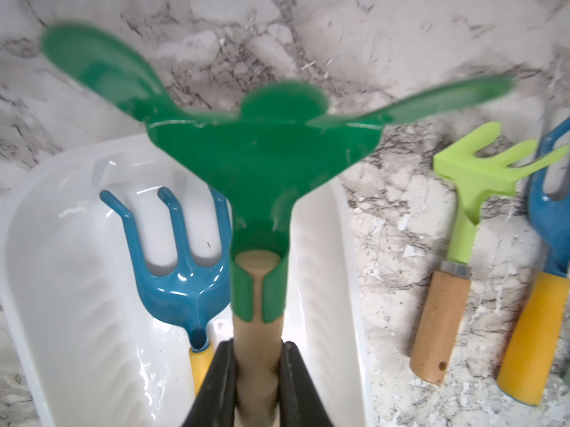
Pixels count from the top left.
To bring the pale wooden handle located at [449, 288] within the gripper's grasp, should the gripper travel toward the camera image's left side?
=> no
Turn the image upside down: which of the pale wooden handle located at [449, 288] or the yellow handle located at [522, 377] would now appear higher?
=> the yellow handle
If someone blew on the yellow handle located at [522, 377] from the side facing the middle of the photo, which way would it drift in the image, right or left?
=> right
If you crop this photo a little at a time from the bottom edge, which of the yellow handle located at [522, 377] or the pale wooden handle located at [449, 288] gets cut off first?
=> the yellow handle
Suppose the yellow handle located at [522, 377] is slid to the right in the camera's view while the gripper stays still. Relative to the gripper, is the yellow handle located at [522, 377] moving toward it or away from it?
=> away from it
